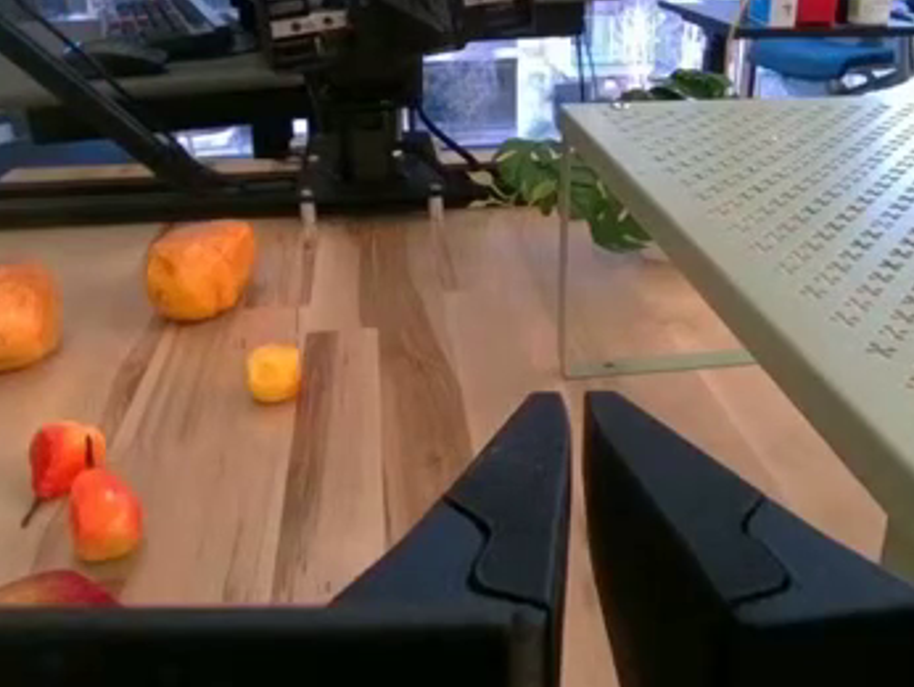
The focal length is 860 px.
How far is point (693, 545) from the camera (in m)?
0.066
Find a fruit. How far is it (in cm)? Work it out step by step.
Pixel: (202, 257)
Edges: (147, 279), (252, 264)
Size in pixels = sqrt((252 - 147)**2 + (279 - 264)**2) = 106 px
Real size ~ 6.7 cm
Distance from the camera = focal length * real size / size in pixels = 860 * 6.7 / 106 = 54.4 cm
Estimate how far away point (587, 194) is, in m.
0.572
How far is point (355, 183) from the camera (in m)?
0.734
